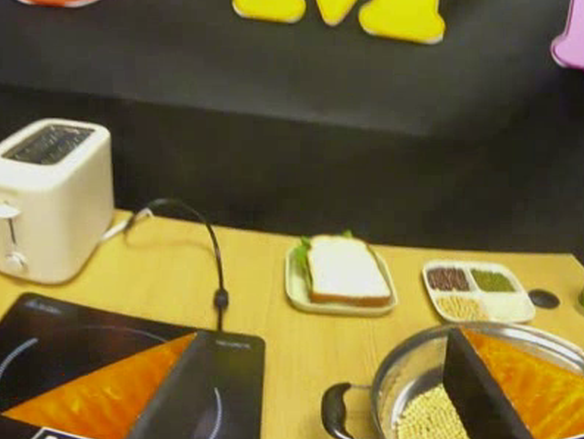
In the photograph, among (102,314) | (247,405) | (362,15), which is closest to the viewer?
(247,405)

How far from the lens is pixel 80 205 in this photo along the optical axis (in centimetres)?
52.8

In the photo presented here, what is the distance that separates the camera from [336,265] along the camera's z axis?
59.4cm

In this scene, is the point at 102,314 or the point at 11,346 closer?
the point at 11,346

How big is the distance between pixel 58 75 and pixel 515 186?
791mm

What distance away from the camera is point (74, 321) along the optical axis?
43.8 cm

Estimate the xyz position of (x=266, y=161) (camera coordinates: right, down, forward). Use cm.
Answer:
(-3.9, -10.1, 72.1)

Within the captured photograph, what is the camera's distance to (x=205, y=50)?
62.9 cm

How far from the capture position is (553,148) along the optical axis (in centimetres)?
72.1

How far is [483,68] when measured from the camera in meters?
0.649

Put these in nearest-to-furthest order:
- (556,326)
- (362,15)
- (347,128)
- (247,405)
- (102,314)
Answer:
(247,405) < (102,314) < (556,326) < (362,15) < (347,128)

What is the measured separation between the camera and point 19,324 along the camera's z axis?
414 millimetres

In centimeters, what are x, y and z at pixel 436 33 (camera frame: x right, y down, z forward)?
(21.4, -31.1, 62.4)

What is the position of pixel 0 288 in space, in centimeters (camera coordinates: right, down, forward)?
(-34.1, 10.7, 47.5)

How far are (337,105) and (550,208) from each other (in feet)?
1.487

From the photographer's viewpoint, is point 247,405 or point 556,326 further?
point 556,326

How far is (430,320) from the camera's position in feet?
1.859

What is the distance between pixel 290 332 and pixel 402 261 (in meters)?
0.247

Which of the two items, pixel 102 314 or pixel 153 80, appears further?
pixel 153 80

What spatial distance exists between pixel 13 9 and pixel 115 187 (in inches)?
14.46

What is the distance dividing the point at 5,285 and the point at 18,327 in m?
0.101

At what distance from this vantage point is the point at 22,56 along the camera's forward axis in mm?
613

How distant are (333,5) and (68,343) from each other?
590 mm
